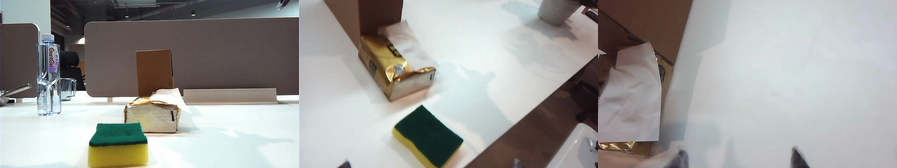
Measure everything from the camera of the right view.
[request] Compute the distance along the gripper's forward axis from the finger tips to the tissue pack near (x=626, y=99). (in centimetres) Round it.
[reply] 18 cm or so.
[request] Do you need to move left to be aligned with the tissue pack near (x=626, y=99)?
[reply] Yep.
